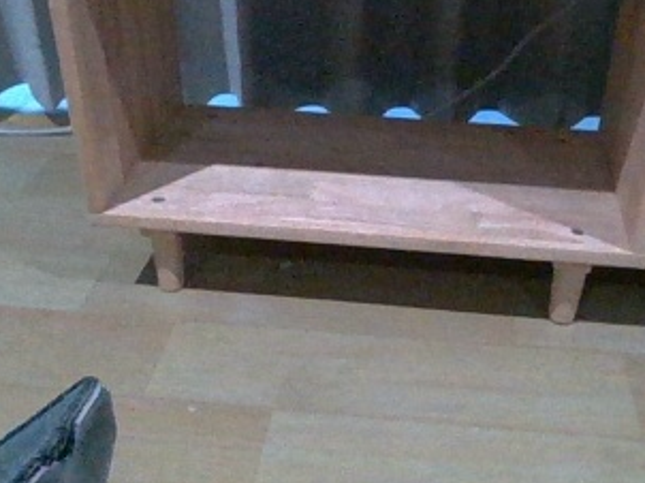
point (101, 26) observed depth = 88 cm
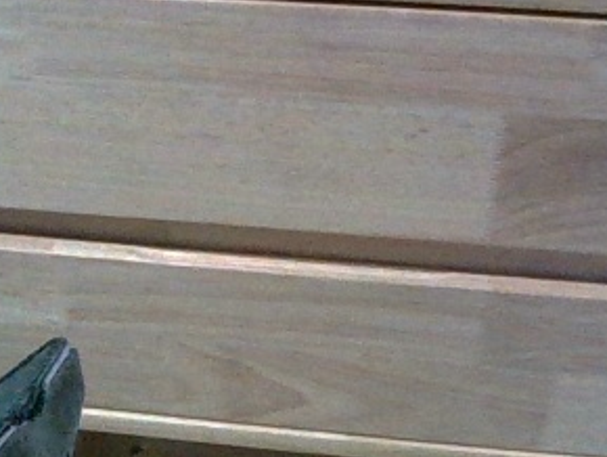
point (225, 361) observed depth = 52 cm
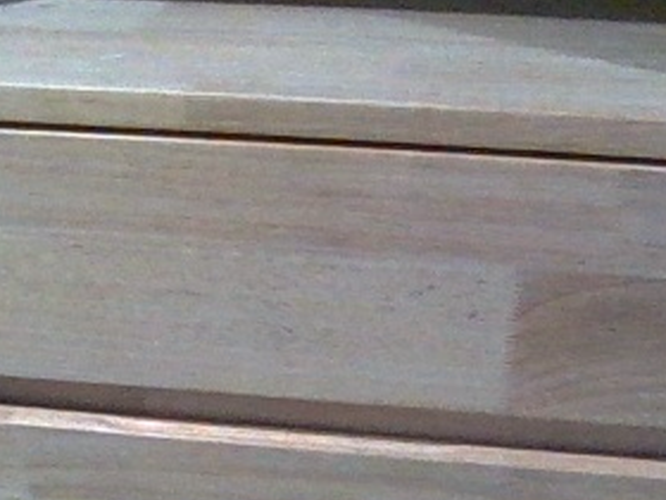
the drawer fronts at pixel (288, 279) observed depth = 42 cm
